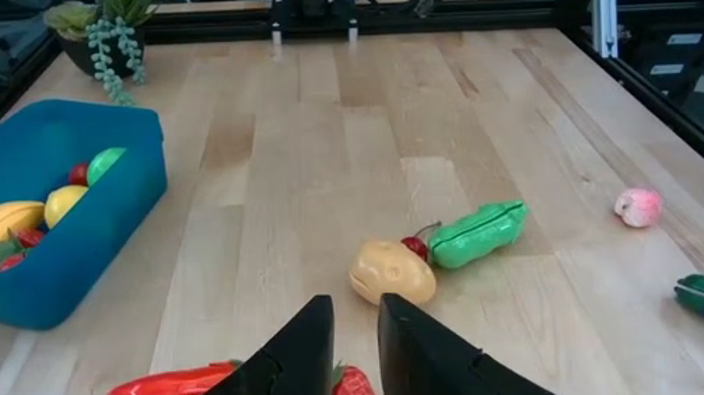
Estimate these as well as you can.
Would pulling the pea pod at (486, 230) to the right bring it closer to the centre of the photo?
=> no
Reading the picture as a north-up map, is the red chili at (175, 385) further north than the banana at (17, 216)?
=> no
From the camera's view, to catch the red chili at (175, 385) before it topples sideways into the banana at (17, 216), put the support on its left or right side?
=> left
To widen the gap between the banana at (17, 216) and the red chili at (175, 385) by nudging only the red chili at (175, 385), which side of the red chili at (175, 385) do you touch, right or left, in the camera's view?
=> left
